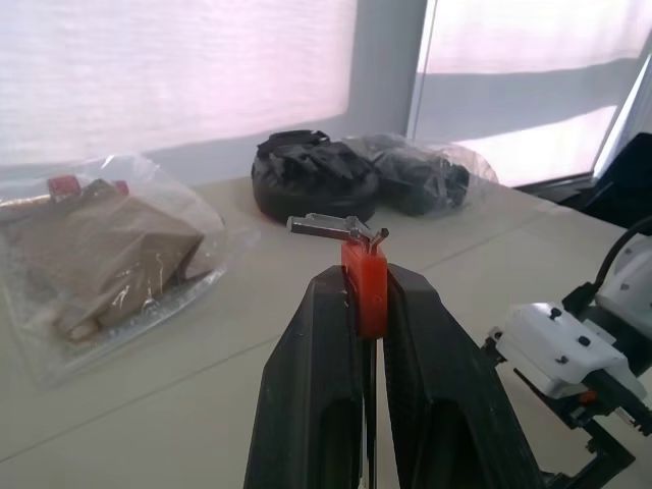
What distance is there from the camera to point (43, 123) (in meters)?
0.65

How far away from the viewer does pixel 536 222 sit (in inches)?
24.97

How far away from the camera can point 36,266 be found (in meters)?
0.39

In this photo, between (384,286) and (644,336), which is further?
(644,336)

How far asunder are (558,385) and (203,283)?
12.57 inches

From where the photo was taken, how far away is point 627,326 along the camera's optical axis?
23.4cm

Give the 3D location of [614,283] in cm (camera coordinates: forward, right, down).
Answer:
(24.5, 18.0, 2.2)

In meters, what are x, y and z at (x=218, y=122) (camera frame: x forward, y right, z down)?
(0.815, -0.213, -0.254)

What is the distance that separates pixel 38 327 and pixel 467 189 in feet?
1.92

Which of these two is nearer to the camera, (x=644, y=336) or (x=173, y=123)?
(x=644, y=336)

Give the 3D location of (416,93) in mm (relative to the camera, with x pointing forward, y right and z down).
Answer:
(1123, 261, -434)

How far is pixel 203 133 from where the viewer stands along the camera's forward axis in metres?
0.81

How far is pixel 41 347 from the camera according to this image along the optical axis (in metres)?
0.32

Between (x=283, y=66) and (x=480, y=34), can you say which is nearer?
(x=283, y=66)

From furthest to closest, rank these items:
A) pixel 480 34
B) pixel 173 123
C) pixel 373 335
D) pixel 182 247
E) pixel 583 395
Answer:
pixel 480 34
pixel 173 123
pixel 182 247
pixel 583 395
pixel 373 335

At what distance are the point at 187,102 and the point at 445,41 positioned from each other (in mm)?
747

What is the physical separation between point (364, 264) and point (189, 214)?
37.1cm

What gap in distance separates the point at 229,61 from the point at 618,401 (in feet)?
2.64

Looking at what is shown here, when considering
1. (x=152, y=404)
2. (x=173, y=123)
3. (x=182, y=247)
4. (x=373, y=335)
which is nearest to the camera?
(x=373, y=335)

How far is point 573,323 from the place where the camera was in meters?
0.21

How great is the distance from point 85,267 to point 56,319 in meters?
0.06

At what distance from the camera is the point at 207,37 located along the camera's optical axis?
0.74m

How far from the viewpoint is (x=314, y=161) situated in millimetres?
570
